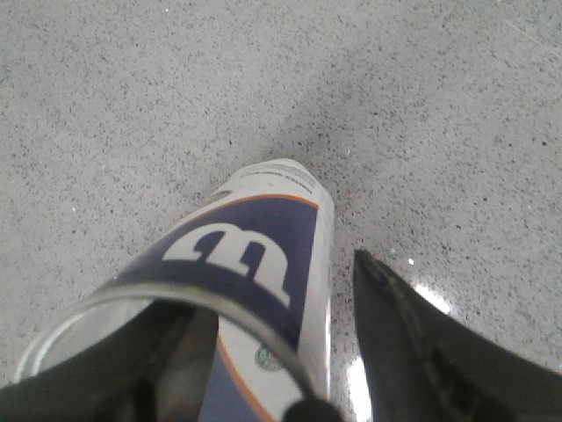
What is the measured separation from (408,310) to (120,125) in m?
0.30

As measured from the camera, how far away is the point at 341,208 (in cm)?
30.8

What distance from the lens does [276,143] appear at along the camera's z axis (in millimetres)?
323

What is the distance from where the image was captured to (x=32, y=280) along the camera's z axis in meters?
0.32

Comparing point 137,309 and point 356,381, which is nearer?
point 137,309

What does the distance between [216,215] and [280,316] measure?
5.0 centimetres

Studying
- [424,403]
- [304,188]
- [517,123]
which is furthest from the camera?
[517,123]

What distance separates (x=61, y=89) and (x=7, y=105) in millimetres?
46

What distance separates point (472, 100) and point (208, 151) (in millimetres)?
198

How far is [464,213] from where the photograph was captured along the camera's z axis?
11.78 inches

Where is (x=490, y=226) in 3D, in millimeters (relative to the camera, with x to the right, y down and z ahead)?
(142, 24, 296)

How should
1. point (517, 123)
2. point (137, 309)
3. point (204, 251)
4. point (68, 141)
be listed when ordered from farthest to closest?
point (68, 141) > point (517, 123) > point (137, 309) > point (204, 251)

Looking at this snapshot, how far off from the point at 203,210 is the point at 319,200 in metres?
0.11

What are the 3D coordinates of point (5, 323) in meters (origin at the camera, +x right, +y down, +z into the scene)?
(-0.201, 0.097, 0.316)

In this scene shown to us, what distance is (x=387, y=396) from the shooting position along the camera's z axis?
98 millimetres

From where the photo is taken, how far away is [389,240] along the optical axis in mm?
300

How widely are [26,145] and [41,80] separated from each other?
0.181 ft

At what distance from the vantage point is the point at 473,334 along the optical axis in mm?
81

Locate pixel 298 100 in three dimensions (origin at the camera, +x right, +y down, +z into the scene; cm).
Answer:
(1.2, -6.9, 32.8)

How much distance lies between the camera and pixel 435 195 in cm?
30.3

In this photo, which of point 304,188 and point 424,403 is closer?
point 424,403

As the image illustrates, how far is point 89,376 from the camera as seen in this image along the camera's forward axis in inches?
2.65

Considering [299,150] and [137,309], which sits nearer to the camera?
[137,309]
